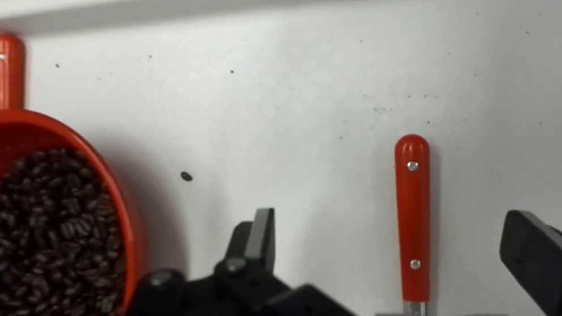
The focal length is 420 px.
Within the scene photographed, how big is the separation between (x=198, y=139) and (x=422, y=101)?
13.4 centimetres

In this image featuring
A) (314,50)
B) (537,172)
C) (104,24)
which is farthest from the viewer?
(104,24)

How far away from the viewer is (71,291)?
0.904 ft

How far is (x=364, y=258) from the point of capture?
0.743 feet

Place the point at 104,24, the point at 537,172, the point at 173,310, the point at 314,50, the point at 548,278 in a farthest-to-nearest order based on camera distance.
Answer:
1. the point at 104,24
2. the point at 314,50
3. the point at 537,172
4. the point at 548,278
5. the point at 173,310

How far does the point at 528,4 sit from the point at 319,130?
0.123 m

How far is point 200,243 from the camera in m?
0.259

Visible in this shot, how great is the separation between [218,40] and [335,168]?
0.106 meters

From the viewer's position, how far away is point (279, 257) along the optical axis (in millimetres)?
243

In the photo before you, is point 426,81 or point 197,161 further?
point 197,161

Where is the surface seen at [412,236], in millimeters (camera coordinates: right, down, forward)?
(68, 40, 208)

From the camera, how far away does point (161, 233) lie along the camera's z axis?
268 millimetres

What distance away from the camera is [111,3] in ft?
0.849

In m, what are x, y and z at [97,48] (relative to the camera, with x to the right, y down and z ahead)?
(-0.121, -0.072, 0.288)

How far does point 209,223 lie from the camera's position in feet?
0.845

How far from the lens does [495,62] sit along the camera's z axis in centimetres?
20.7

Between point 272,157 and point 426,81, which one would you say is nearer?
point 426,81

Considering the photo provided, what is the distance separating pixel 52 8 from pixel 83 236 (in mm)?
145

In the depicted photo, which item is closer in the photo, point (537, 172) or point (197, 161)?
point (537, 172)

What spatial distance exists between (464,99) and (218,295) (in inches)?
6.51

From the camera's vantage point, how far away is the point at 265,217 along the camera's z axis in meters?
0.143

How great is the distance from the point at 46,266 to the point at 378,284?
0.219 m

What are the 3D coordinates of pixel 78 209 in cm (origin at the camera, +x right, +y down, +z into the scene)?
(-13.3, 3.4, 28.3)
